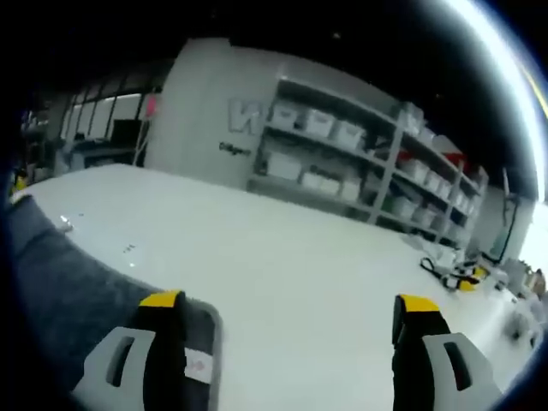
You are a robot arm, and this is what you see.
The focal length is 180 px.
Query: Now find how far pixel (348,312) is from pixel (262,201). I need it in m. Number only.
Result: 0.54
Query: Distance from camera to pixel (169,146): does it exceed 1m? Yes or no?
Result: yes
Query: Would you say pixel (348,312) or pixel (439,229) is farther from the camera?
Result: pixel (439,229)
